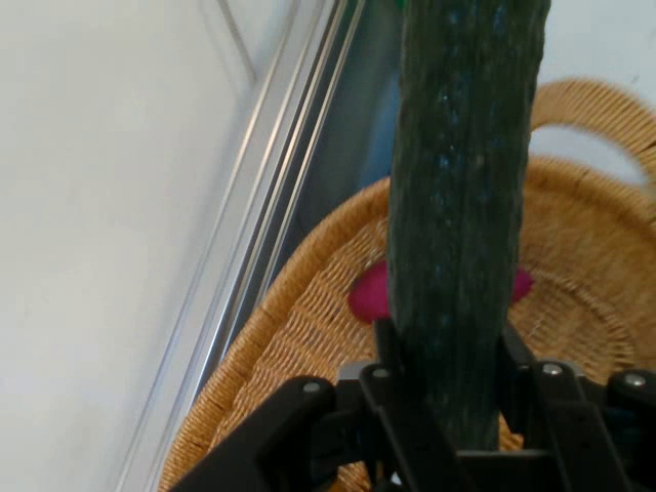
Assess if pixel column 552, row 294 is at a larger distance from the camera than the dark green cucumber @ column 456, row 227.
yes
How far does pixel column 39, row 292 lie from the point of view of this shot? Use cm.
44.9 centimetres
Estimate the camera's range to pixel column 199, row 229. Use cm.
56.8 centimetres
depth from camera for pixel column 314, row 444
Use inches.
5.1 inches
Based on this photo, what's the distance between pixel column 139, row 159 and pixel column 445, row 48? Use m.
0.420 metres
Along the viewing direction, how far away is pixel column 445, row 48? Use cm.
13.4 centimetres
